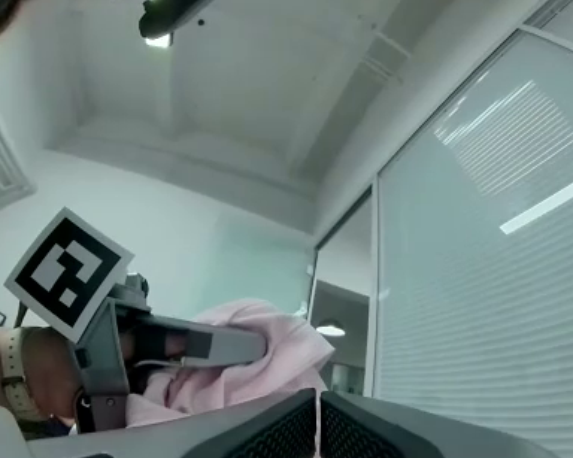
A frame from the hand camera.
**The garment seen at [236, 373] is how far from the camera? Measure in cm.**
approx. 16 cm

